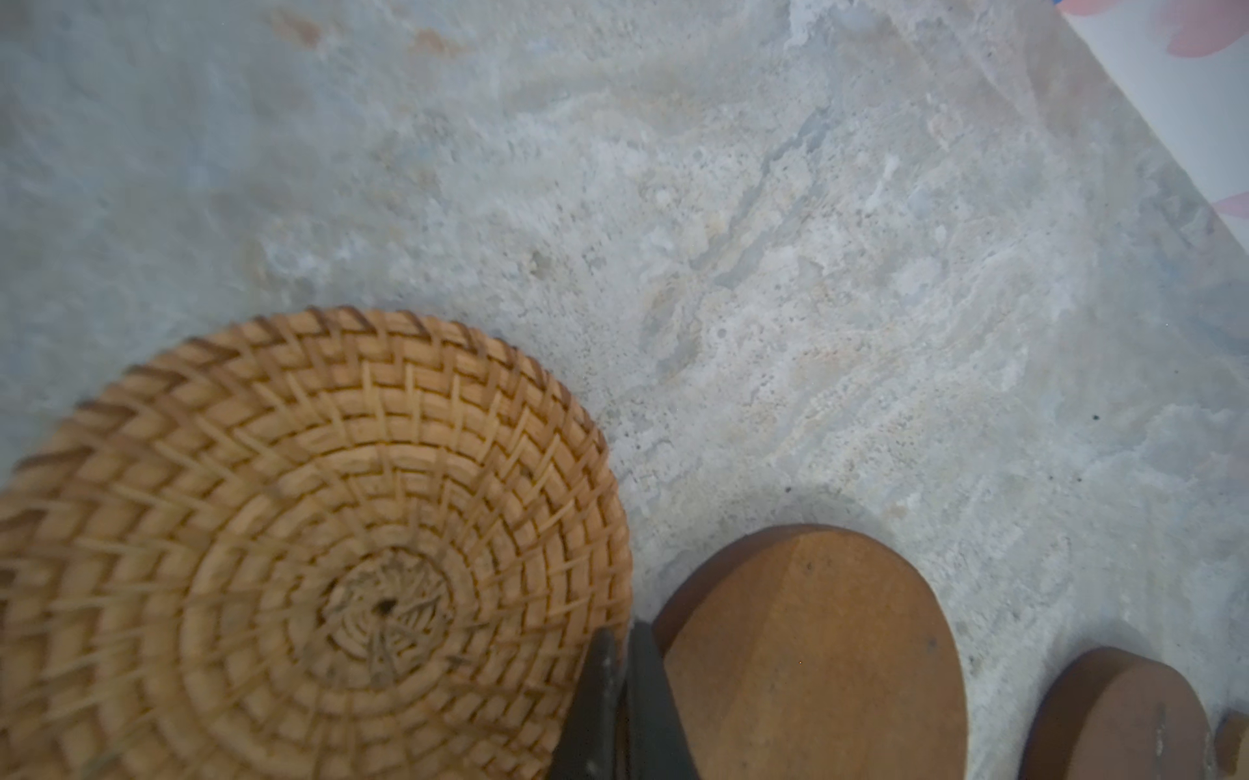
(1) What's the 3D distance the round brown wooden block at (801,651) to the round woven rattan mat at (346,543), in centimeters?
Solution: 10.5
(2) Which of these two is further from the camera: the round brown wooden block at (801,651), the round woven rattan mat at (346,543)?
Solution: round brown wooden block
